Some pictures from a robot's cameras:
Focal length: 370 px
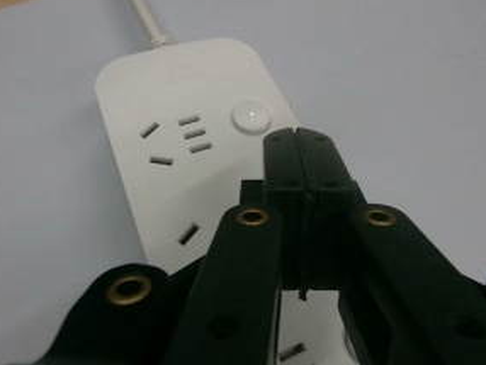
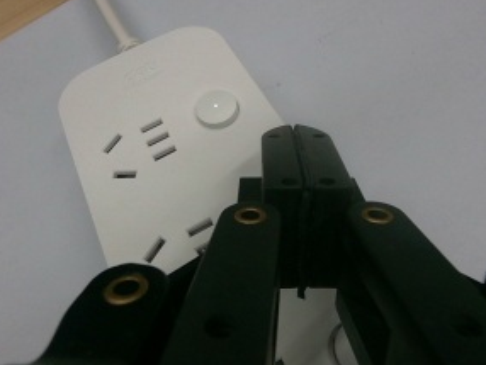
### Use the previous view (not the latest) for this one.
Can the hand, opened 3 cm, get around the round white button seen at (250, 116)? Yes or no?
Yes

